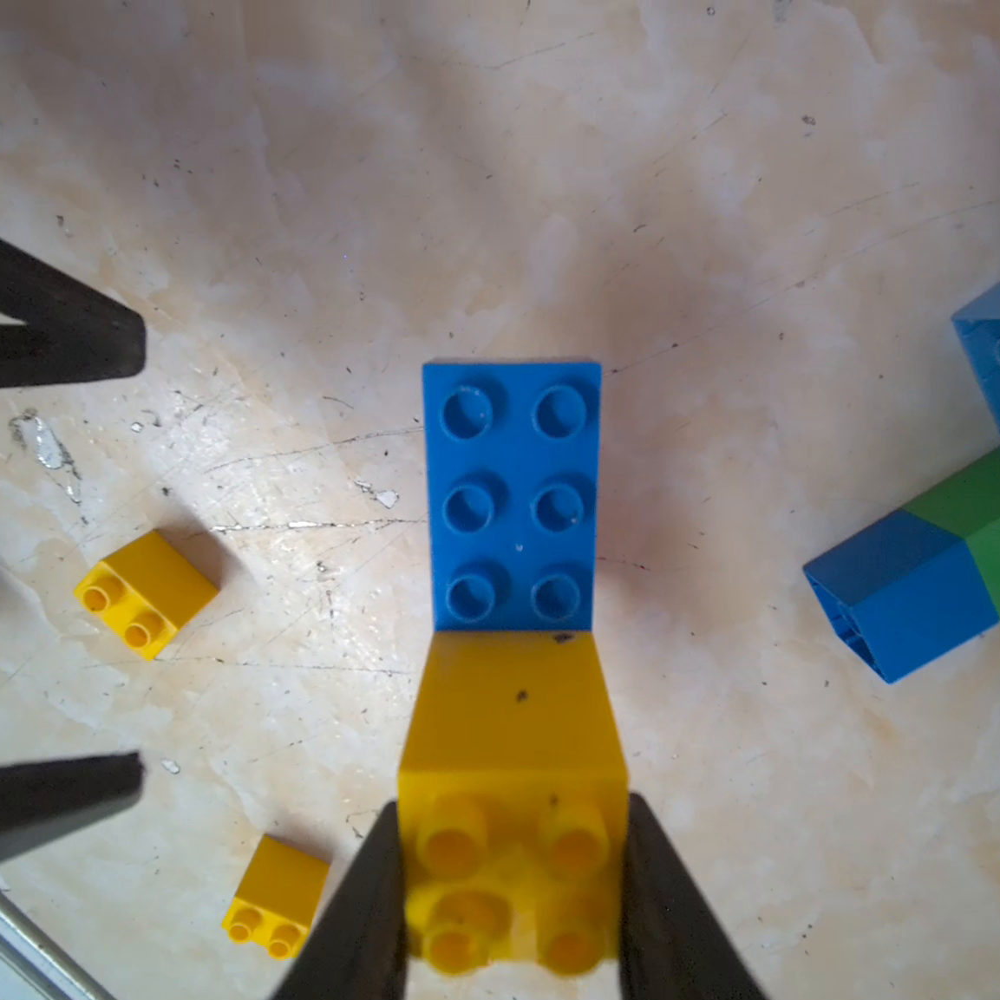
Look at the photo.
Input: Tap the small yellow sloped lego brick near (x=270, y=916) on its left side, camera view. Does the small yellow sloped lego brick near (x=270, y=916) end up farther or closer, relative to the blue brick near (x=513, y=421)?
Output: closer
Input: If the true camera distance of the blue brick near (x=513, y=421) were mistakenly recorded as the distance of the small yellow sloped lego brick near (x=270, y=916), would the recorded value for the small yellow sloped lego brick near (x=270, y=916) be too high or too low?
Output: too low
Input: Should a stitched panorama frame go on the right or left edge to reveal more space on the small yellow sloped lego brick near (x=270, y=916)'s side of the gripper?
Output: left
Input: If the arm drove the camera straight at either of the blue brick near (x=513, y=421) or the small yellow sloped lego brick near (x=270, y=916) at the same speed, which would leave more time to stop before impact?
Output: the small yellow sloped lego brick
